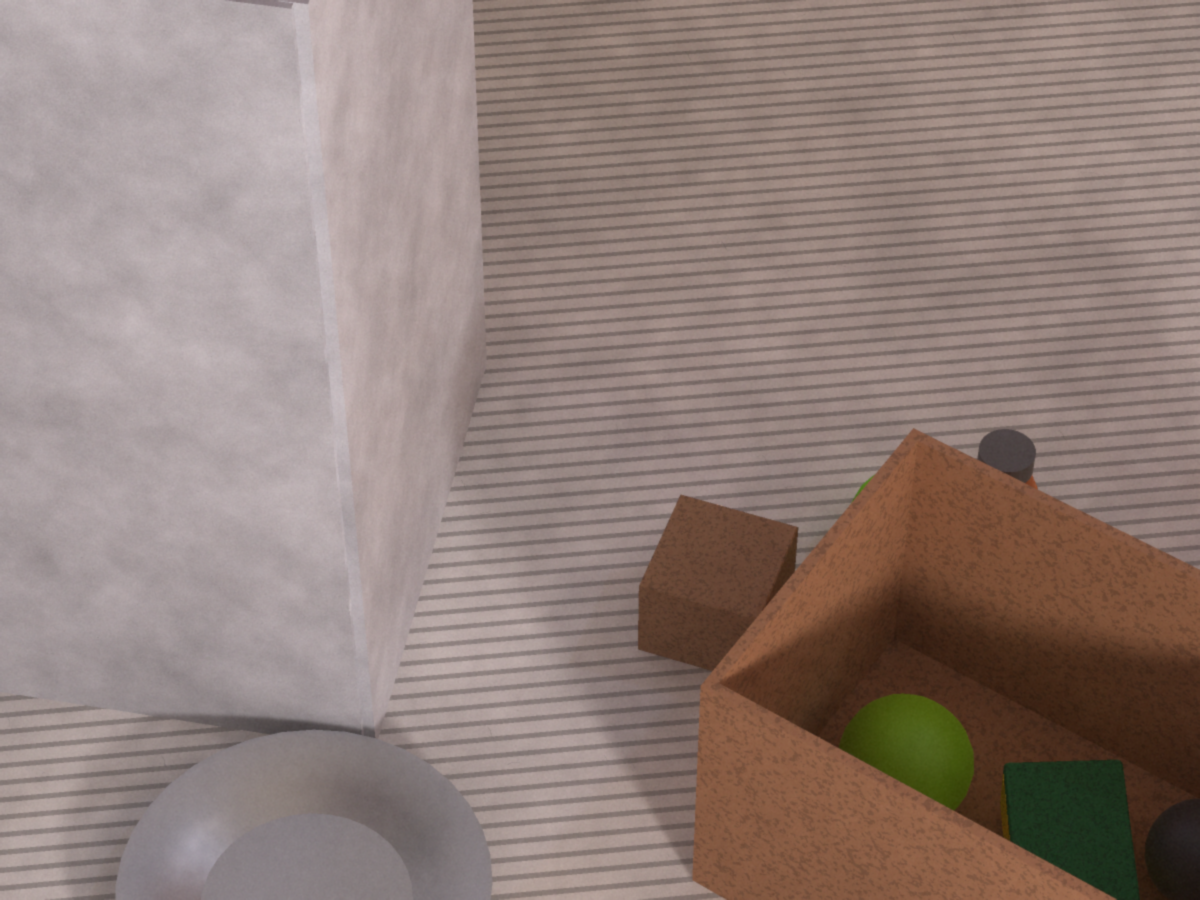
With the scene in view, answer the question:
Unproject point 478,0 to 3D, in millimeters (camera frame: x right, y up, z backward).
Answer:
(-81, 300, -2078)

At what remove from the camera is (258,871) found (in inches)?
63.86

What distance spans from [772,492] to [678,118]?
31.8 cm

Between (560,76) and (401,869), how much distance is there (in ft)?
2.034

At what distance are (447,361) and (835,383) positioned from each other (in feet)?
0.844

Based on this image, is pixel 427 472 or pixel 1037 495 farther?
pixel 427 472

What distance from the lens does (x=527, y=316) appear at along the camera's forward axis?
74.33 inches

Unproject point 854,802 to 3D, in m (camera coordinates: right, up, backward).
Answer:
(0.121, -0.168, -1.482)

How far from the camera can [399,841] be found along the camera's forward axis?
163.2cm

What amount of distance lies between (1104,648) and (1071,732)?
81 mm

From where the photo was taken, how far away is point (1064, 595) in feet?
5.279

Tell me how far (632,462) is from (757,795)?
1.084 feet

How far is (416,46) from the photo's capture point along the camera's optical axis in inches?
59.73

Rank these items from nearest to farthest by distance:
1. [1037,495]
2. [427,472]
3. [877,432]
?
1. [1037,495]
2. [427,472]
3. [877,432]

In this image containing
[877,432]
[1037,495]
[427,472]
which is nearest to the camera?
[1037,495]

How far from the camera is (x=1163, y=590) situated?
1.559m

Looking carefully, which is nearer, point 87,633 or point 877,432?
point 87,633

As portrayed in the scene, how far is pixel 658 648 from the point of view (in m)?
1.714

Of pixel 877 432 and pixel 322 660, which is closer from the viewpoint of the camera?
pixel 322 660

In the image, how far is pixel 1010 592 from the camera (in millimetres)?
1634

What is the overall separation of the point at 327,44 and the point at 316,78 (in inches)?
0.78

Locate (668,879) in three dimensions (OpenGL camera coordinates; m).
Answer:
(0.036, -0.224, -1.624)

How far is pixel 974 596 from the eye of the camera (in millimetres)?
1655
